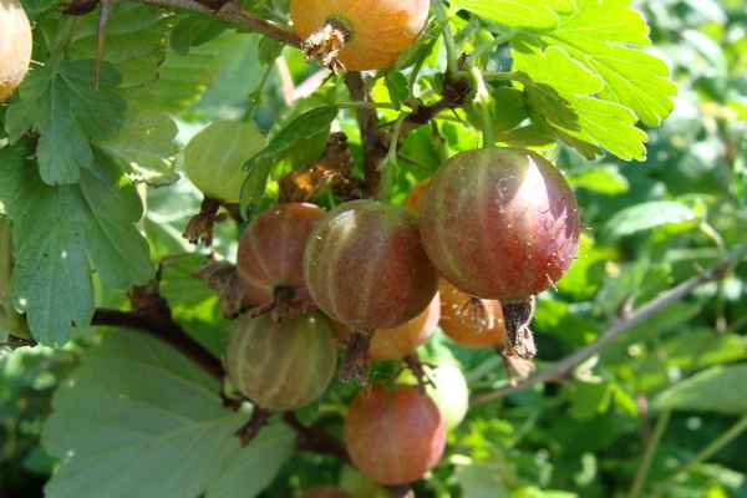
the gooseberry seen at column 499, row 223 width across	1.9 cm
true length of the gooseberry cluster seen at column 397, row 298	4.8 cm
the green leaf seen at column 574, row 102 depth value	15.2 cm
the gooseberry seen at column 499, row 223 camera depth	13.9 cm
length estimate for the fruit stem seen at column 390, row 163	1.1 cm
